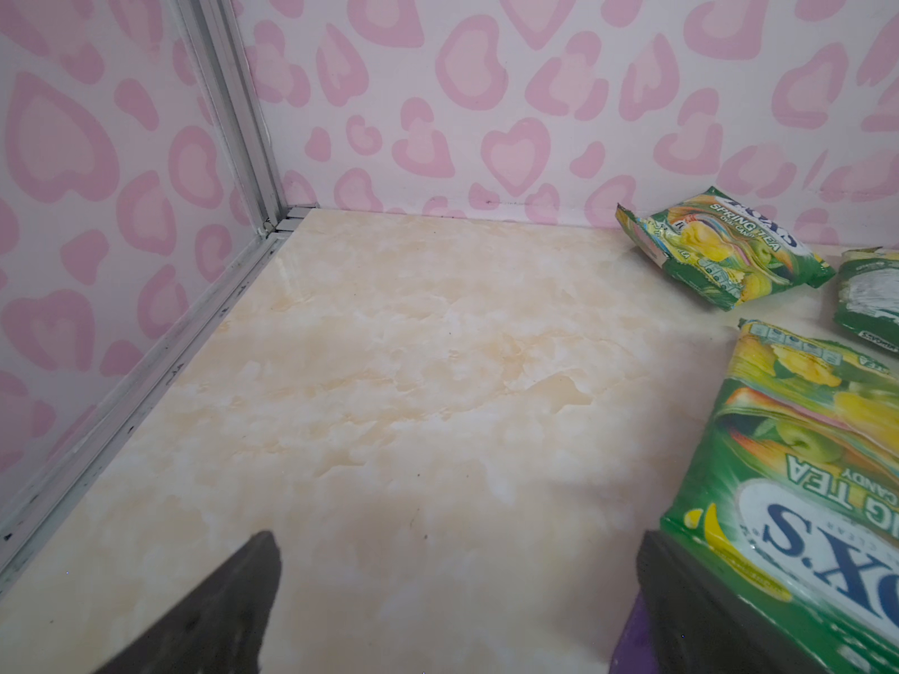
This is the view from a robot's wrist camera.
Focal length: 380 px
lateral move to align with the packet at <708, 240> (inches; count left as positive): -9.3
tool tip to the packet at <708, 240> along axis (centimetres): 28.2
